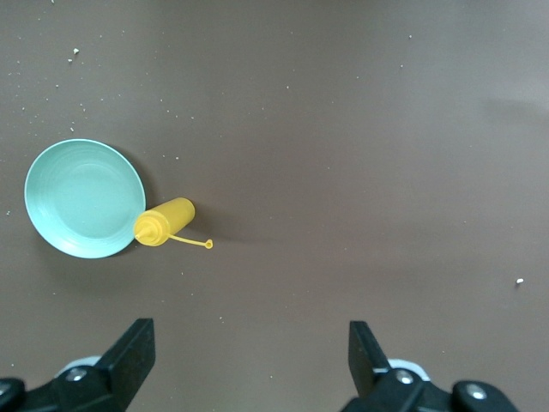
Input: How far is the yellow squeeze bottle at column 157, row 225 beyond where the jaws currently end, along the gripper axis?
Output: Roughly 25.9 cm ahead of the tips.
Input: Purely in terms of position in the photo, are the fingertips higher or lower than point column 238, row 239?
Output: In the photo, the fingertips appear lower than point column 238, row 239.
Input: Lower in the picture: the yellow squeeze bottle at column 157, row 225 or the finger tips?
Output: In the picture, the finger tips appear lower than the yellow squeeze bottle at column 157, row 225.
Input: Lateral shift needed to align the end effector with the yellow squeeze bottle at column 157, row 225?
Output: About 13.8 cm to the left, I think.
